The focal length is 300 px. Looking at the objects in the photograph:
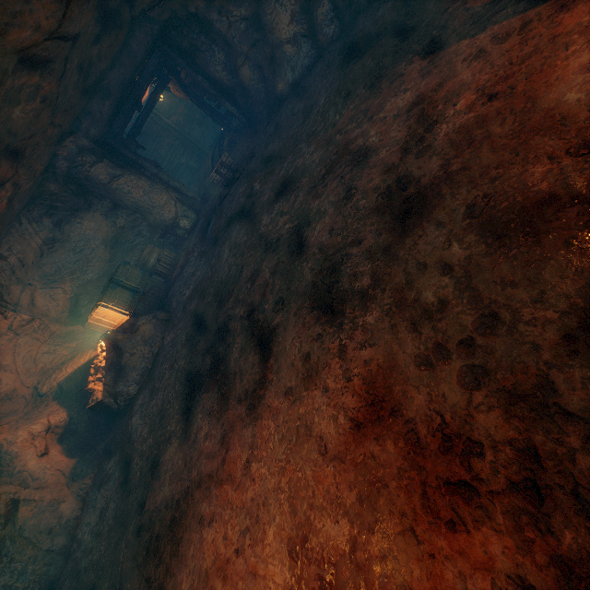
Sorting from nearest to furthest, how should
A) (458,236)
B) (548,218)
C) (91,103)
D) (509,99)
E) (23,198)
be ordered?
(548,218) → (458,236) → (509,99) → (23,198) → (91,103)

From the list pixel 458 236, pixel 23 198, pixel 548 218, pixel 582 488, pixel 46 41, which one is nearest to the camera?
pixel 582 488

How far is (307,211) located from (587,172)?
3.95 metres

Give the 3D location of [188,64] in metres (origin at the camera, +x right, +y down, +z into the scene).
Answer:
(-4.22, -9.16, 11.70)

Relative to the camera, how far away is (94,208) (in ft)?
39.6

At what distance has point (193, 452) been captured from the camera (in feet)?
16.1

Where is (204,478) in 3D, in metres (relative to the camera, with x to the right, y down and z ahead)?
(-1.34, 2.71, 4.35)

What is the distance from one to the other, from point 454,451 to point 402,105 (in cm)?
490

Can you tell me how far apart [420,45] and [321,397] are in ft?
19.8

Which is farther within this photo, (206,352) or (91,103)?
(91,103)

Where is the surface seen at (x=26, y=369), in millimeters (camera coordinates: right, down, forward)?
(-9266, 2559, 10172)

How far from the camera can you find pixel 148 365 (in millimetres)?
8766

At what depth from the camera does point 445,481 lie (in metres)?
2.06

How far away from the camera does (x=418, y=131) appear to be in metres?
4.15

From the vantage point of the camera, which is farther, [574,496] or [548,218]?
[548,218]

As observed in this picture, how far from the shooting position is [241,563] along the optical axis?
3.12 m

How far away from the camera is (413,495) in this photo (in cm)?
220

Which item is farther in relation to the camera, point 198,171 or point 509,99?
point 198,171

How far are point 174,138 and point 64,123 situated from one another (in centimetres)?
1277

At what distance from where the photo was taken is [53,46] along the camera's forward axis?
515 centimetres

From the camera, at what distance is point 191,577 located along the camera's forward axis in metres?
3.62

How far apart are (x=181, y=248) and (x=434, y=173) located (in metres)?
11.7

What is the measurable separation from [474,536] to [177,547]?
410 centimetres
